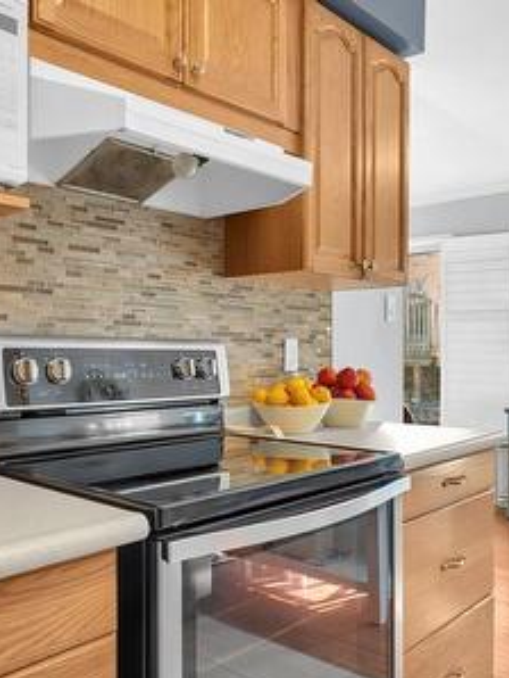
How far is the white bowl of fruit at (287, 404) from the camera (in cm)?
200.8
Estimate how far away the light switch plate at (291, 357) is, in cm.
233.1
